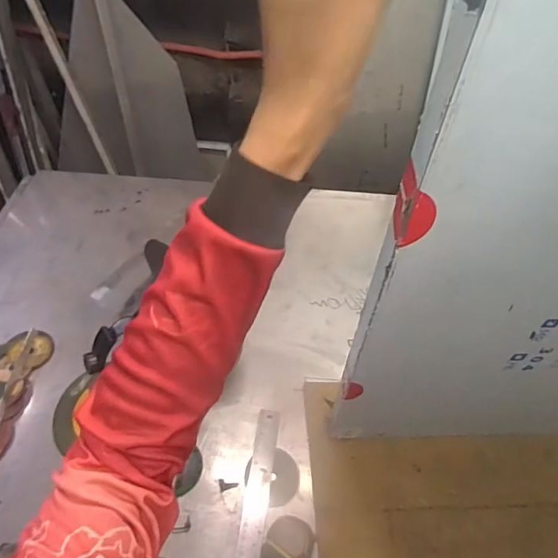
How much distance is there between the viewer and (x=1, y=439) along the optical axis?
0.788 meters

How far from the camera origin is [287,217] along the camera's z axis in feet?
0.939

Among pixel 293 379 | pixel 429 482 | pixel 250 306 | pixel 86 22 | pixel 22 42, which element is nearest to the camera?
pixel 250 306

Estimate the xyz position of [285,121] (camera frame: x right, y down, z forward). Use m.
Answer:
(0.003, -0.079, 0.230)

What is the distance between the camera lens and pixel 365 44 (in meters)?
0.213

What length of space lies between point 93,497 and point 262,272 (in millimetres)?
168

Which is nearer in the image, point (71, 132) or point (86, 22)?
point (86, 22)

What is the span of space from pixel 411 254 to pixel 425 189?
0.247ft

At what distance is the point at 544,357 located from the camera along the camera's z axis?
1.850ft

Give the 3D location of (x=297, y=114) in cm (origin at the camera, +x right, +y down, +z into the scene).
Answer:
(0.9, -8.1, 22.8)

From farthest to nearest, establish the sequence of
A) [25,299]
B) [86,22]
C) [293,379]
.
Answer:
[86,22]
[25,299]
[293,379]

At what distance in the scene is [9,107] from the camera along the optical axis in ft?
4.756

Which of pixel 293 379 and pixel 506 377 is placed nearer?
pixel 506 377

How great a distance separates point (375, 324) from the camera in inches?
19.33

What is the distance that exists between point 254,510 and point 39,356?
51.6 centimetres

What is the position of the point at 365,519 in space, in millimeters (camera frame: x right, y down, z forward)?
(140, 390, 725)

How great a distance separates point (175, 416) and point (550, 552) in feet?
2.383

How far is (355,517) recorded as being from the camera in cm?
72.7

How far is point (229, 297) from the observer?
0.275 metres

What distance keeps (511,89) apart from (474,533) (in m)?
0.701

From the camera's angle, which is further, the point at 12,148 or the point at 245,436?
the point at 12,148

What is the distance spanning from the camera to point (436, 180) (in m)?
0.328

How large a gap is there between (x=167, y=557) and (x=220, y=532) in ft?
0.281
